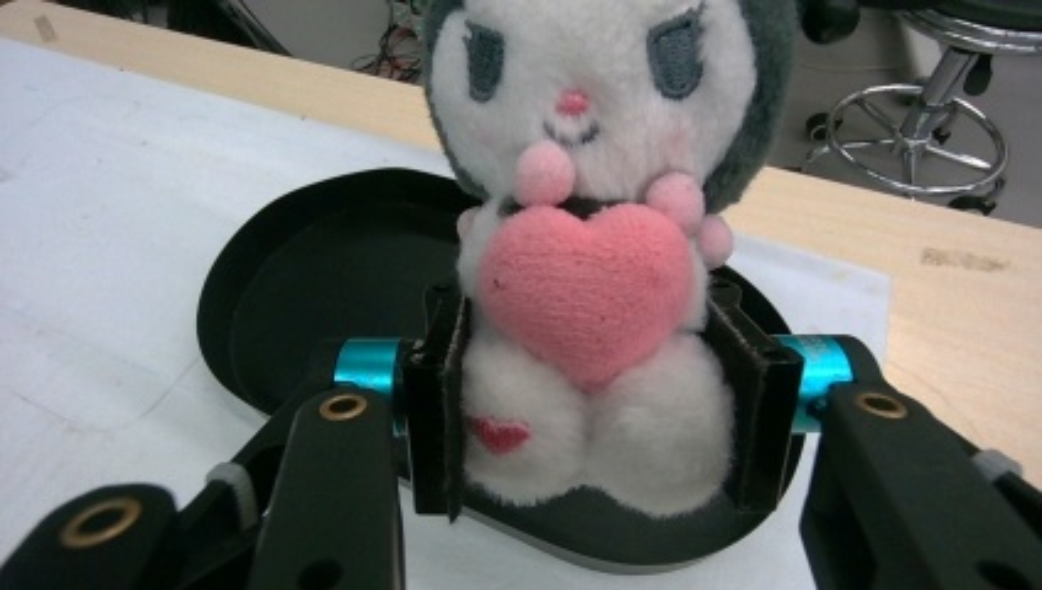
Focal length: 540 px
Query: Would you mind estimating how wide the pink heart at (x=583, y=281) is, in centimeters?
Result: Side to side, the width of the pink heart at (x=583, y=281) is about 2.9 cm.
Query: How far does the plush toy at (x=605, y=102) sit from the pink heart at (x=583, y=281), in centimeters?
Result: The pink heart at (x=583, y=281) and the plush toy at (x=605, y=102) are 2.7 cm apart.
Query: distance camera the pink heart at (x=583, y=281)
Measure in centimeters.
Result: From the lens, the pink heart at (x=583, y=281) is about 7.6 cm away.
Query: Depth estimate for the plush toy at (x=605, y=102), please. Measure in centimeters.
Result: Measured from the camera, the plush toy at (x=605, y=102) is 8.0 cm away.
